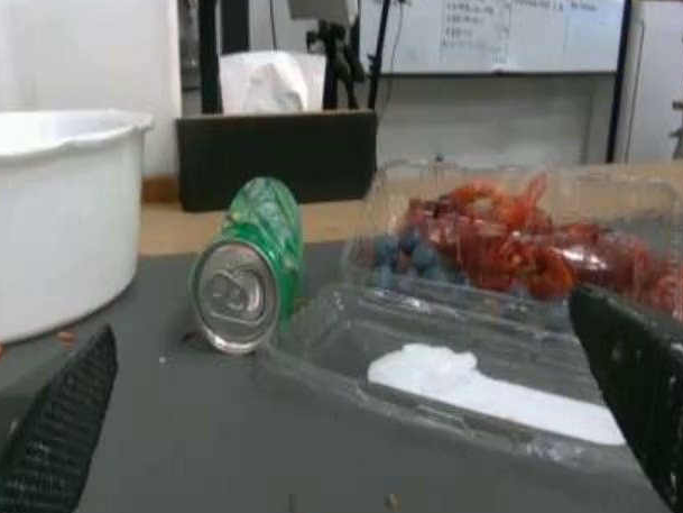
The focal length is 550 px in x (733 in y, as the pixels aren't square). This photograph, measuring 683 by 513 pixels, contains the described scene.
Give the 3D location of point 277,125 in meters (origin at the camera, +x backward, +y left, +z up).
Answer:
(-0.599, 0.071, 0.108)

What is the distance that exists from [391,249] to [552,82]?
3.042m

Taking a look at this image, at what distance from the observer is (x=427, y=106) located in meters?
2.913

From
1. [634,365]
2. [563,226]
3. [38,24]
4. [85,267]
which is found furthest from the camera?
[38,24]

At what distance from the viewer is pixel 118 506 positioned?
0.671 feet

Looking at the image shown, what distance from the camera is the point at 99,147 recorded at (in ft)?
1.039

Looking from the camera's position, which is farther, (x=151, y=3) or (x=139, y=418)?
(x=151, y=3)

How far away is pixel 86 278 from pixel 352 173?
36.5 centimetres

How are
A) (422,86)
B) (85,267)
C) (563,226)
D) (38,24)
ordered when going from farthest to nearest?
(422,86)
(38,24)
(563,226)
(85,267)

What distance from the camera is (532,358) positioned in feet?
1.023

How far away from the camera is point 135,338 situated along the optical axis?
325mm

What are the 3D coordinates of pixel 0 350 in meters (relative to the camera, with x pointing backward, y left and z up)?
(-0.304, 0.202, -0.042)

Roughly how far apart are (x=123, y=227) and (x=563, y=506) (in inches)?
11.42

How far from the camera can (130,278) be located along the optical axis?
0.390 meters

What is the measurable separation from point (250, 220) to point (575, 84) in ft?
10.683

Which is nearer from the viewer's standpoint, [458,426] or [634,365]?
[634,365]

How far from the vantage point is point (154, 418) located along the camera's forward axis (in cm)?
25.5

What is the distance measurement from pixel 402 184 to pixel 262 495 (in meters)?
0.251

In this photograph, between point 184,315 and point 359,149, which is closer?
point 184,315

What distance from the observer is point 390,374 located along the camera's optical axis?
0.298 m

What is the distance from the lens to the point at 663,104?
10.070 ft

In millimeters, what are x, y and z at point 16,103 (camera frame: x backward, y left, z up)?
(-604, 379, 134)

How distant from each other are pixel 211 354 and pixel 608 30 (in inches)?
124.03
